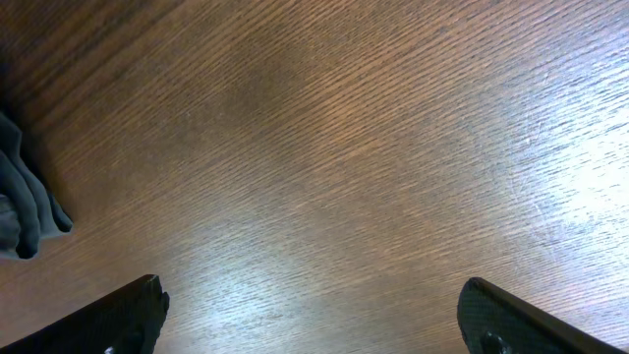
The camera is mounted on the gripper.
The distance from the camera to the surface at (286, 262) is 20.7 centimetres.
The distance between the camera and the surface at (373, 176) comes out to 17.3 centimetres.
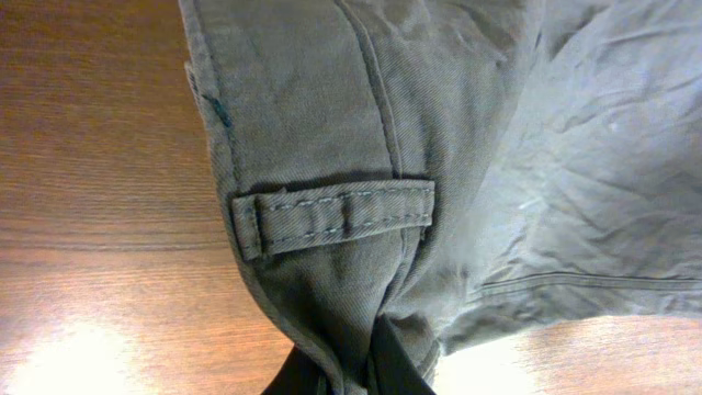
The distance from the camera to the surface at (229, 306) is 25.0 centimetres.
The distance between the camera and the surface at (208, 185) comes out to 22.8 centimetres.
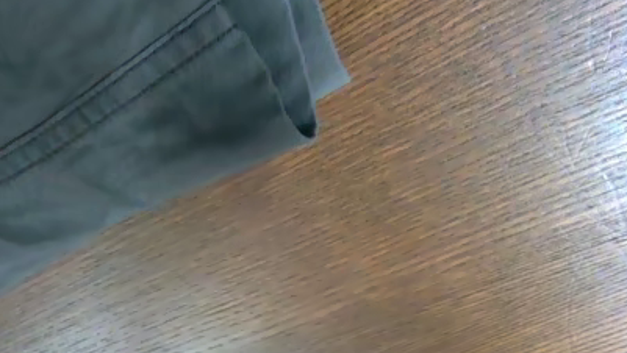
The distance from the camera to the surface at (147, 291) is 19.9 centimetres.
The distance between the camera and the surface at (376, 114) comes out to 16.1 centimetres.
